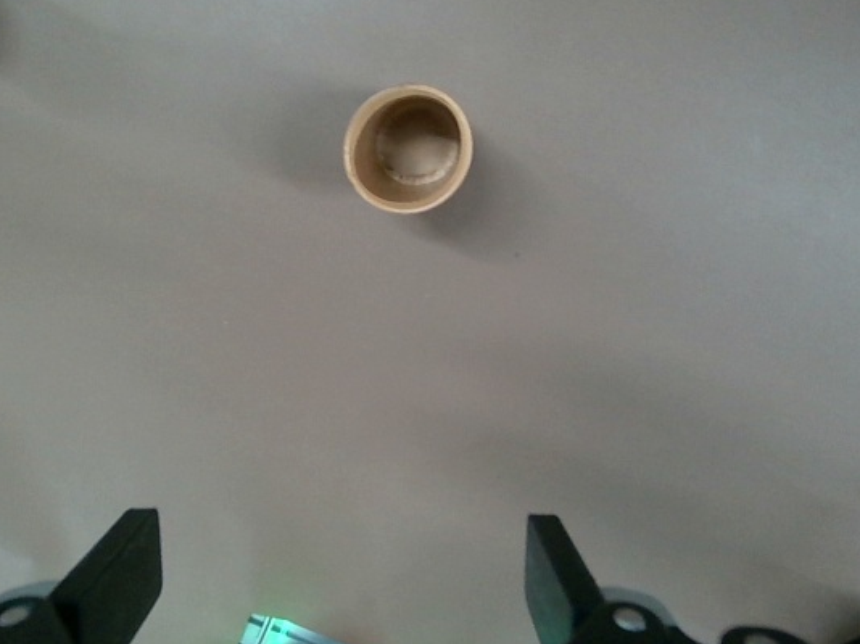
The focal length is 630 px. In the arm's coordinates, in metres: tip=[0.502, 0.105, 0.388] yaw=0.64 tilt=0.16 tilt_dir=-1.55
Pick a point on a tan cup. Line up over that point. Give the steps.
Tan cup: at (409, 136)
Going straight down, the gripper lands at: (414, 260)
Gap right in the picture: about -0.003 m
Gap up in the picture: about 0.105 m
Picture right, in the arm's axes = (cos(yaw), sin(yaw)) = (cos(0.64), sin(0.64)) = (0.802, 0.597)
Picture up, in the arm's axes = (-sin(yaw), cos(yaw)) = (-0.597, 0.802)
Move = gap right * picture right + gap up * picture up = -0.003 * (0.802, 0.597) + 0.105 * (-0.597, 0.802) = (-0.065, 0.082) m
Goal = tip + move = (0.502, 0.105) + (-0.065, 0.082) = (0.437, 0.187) m
Distance to move = sqrt((-0.065)^2 + 0.082^2) = 0.105 m
Lined up already (within 0.02 m)? 0.105 >= 0.02, so no
